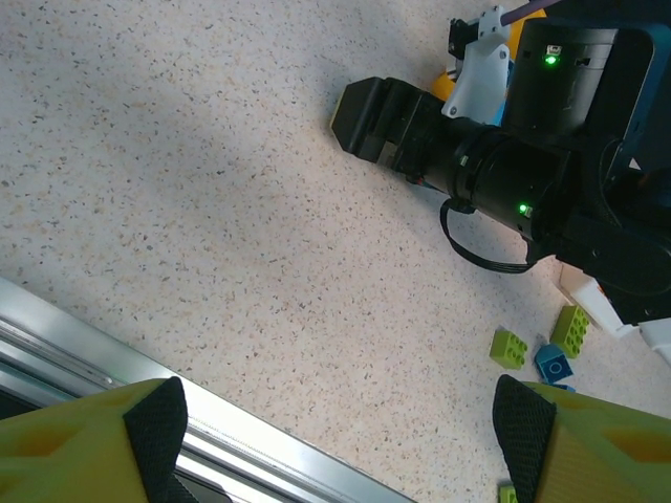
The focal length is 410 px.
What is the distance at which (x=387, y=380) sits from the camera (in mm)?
363

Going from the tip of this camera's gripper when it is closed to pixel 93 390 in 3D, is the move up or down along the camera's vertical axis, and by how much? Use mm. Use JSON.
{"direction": "down", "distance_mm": 49}

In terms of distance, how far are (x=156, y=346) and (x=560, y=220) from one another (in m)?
0.268

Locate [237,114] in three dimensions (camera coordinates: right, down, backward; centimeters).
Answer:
(-7.7, -10.8, -32.1)

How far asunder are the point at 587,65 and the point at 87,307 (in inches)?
12.27

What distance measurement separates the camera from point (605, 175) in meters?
0.220

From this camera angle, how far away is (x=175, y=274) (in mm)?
277

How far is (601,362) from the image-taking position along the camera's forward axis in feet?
1.906

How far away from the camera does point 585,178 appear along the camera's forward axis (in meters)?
0.225

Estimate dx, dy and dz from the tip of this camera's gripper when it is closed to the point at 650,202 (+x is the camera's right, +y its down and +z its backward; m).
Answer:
(0.162, -0.059, -0.116)

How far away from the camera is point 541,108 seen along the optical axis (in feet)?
0.742

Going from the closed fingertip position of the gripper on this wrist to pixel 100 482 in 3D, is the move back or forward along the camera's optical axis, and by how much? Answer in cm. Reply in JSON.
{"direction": "back", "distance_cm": 3.1}

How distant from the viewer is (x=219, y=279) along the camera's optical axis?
29.4 centimetres

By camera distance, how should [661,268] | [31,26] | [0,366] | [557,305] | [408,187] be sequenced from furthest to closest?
[557,305] > [408,187] > [31,26] > [0,366] > [661,268]

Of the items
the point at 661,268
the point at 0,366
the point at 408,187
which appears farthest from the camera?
the point at 408,187

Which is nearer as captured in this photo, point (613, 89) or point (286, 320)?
point (613, 89)

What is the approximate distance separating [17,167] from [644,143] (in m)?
0.913

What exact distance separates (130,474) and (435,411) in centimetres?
36.3

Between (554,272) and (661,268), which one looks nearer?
(661,268)

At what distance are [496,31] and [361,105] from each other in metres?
0.113

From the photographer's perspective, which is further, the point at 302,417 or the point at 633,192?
the point at 302,417

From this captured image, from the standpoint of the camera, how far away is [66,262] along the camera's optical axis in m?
0.243

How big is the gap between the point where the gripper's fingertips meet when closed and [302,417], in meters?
0.240

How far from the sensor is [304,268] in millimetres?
334

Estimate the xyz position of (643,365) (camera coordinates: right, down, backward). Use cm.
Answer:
(49.9, 18.5, -65.4)

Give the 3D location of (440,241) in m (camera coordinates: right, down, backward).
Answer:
(0.111, -0.010, -0.430)

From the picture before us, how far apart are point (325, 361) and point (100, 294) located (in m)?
0.171
